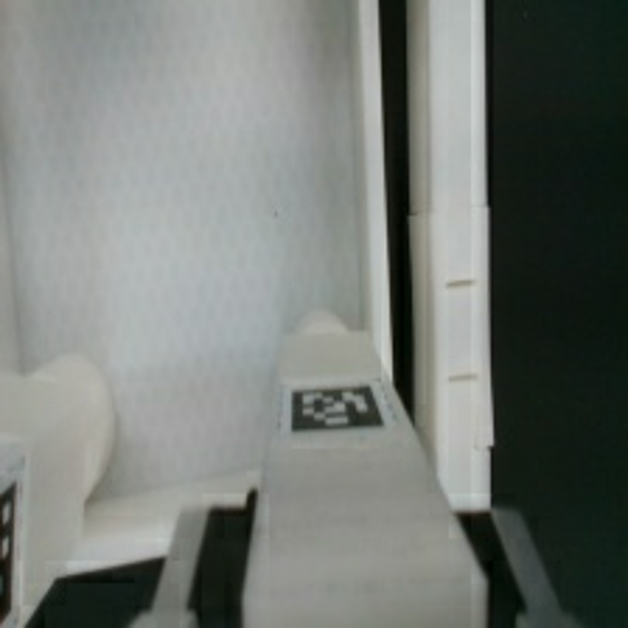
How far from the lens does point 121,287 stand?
0.589 ft

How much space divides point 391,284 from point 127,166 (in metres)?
0.110

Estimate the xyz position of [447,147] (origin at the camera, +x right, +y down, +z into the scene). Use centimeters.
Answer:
(4.6, -3.2, 15.7)

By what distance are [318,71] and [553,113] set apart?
102 millimetres

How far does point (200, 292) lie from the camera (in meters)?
0.182

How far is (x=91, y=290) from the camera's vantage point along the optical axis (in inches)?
7.04

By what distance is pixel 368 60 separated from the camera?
161 millimetres

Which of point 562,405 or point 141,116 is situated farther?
point 562,405

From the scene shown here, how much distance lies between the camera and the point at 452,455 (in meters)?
0.164

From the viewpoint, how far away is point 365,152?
0.164m

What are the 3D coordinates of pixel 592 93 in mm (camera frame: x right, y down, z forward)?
(118, -52, 191)

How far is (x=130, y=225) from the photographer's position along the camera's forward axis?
0.178 metres

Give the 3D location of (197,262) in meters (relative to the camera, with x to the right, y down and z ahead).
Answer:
(-0.049, -0.011, 0.181)

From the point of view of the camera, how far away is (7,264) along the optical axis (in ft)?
0.577

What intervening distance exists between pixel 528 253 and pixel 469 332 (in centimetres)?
5.1

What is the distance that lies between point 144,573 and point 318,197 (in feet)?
0.378

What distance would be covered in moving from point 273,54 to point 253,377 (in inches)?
2.93

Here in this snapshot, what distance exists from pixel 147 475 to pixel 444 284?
5.00 inches

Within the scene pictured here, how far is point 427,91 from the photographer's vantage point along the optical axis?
0.515 feet
